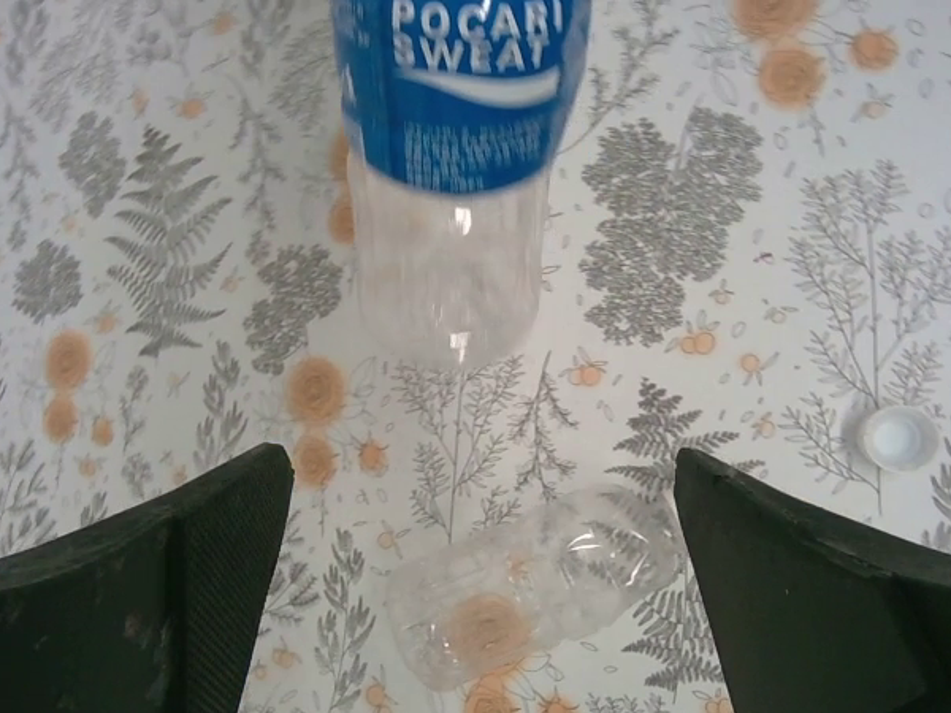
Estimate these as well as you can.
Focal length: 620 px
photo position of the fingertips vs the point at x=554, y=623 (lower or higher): Higher
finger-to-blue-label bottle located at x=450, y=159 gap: 73 millimetres
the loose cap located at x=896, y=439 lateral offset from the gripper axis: Right 195 millimetres
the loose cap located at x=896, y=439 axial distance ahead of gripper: 85 millimetres
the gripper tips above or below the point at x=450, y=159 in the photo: Below
